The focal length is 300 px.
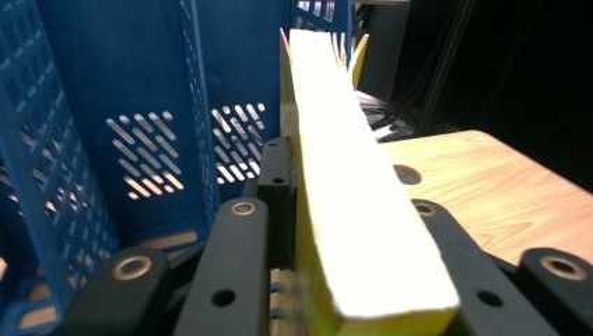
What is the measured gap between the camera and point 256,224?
0.242ft

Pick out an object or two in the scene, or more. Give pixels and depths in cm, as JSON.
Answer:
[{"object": "organizer", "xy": [90, 105], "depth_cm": 22.5}]

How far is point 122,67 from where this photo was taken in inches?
8.66

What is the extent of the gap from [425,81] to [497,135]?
47.1 centimetres

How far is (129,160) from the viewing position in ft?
0.861

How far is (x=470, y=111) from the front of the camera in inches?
58.34

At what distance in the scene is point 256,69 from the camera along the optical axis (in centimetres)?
25.9

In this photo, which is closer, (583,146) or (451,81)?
(583,146)

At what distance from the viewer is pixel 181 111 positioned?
0.833 feet

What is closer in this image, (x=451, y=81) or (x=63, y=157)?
(x=63, y=157)

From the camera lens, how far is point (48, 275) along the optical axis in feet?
0.465

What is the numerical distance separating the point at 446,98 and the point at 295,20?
151.1 centimetres

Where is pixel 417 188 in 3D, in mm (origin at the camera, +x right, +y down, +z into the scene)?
(171, 28, 427)

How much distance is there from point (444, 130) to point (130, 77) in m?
1.685

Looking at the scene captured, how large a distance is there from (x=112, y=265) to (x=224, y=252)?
0.075 ft

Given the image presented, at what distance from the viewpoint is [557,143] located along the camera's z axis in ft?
3.865

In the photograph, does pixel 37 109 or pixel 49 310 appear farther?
pixel 49 310

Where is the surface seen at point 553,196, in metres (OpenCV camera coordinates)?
(0.370, 0.041, 0.434)
